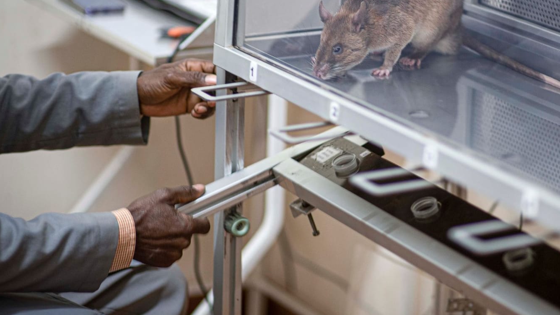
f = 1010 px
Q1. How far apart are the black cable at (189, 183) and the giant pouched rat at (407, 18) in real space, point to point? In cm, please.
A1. About 101.3 cm

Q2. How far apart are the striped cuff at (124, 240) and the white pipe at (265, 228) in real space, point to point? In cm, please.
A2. About 67.3 cm

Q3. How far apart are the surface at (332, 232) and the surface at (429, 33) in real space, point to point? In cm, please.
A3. About 88.6 cm

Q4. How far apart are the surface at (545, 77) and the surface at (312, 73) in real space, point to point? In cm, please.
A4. About 31.9 cm

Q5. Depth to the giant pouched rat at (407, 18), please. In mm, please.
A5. About 1406 mm

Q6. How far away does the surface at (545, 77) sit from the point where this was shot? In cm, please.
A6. About 138.1 cm

